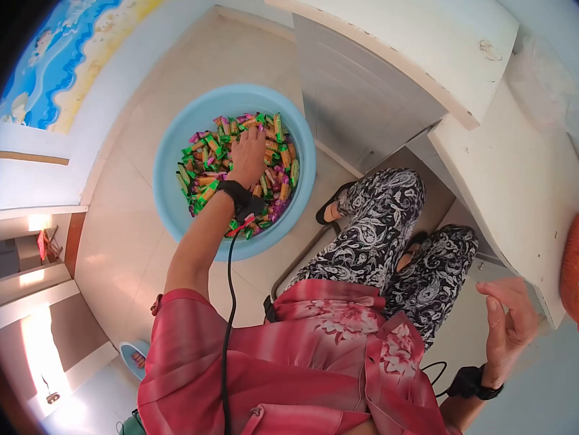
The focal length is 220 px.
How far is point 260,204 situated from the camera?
1.495 ft

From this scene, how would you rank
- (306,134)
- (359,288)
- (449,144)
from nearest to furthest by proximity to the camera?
(449,144)
(359,288)
(306,134)

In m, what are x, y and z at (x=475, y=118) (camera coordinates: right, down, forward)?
(0.197, -0.112, 0.160)

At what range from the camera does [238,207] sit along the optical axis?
0.430 metres

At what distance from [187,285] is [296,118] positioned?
0.420 meters

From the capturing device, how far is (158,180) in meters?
0.548

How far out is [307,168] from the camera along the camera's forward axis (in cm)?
49.9

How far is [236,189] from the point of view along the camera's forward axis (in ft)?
1.416

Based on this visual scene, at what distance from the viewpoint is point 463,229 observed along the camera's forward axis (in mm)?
447

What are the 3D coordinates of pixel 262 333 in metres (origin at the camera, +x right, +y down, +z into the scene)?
(-0.040, 0.152, 0.265)

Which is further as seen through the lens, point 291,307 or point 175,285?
point 291,307

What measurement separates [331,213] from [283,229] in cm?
34.6

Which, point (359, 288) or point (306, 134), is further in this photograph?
point (306, 134)

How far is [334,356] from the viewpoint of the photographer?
0.815 ft

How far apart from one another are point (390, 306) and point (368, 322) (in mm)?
132

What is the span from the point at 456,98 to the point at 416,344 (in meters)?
0.491

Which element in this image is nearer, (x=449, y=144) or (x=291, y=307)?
(x=449, y=144)

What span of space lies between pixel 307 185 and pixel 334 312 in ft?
0.903

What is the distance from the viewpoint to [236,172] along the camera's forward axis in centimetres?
44.9

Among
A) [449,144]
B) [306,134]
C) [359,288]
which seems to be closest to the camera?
[449,144]

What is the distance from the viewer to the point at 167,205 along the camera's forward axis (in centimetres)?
55.2

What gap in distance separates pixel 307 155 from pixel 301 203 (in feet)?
0.360

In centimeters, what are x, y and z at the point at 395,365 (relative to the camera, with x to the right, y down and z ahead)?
(14.4, 21.1, 23.9)
